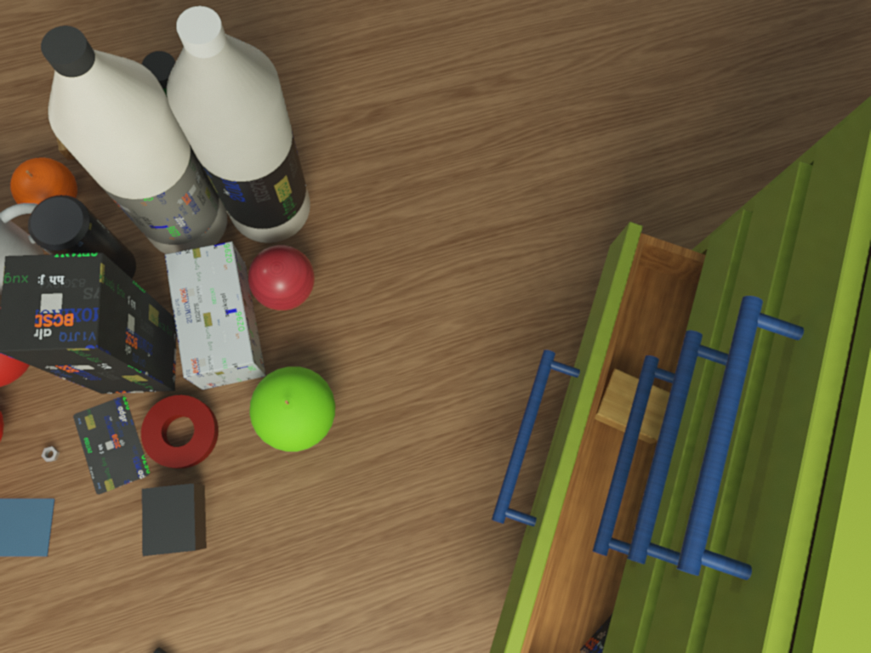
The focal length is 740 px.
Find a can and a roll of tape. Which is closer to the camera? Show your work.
Can: pixel (76, 232), depth ≈ 65.3 cm
Roll of tape: pixel (161, 424), depth ≈ 73.0 cm
Comparison: 65.3 < 73.0
Closer to the camera: can
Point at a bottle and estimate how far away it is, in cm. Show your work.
Position in the image: (238, 127)
Opposite edges: (192, 148), (283, 98)
Apparent span = √((283 − 192)² + (148 − 98)²) = 104 px
Physical span ≈ 8.7 cm
Depth = focal length × physical span / apparent span = 740 × 8.7 / 104 = 61.9 cm
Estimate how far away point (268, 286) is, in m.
0.727
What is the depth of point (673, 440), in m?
0.472
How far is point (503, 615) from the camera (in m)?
0.615
